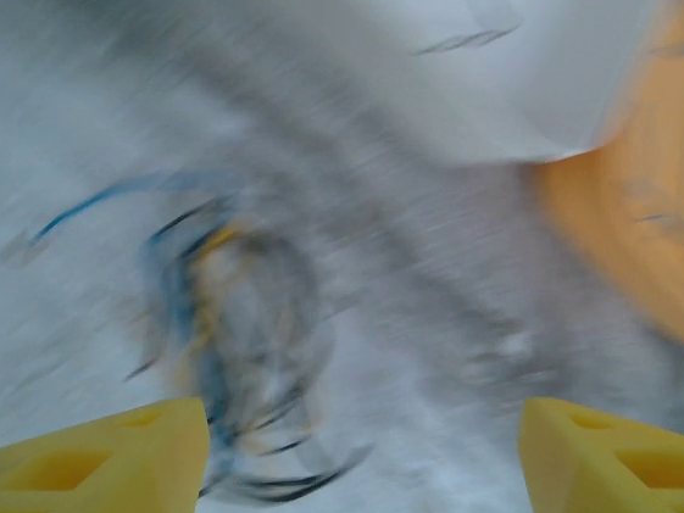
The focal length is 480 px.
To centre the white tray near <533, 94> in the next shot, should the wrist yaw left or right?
right

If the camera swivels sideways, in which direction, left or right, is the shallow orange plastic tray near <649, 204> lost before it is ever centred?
left

